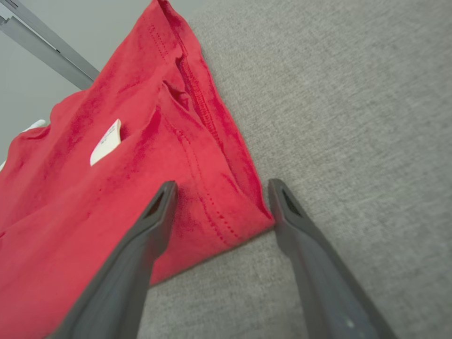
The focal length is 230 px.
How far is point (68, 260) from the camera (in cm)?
13.7
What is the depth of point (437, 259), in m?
0.07
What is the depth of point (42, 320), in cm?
12.5
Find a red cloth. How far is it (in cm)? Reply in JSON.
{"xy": [31, 239], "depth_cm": 16.4}
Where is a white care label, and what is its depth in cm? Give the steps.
Pixel: (108, 142)
Edge pixels: (90, 165), (119, 129)
Size in pixels = √((119 - 90)² + (165 - 129)²) = 46 px
Actual size ≈ 3.4 cm
Depth = focal length · actual size / size in pixels = 230 · 3.4 / 46 = 17.0 cm
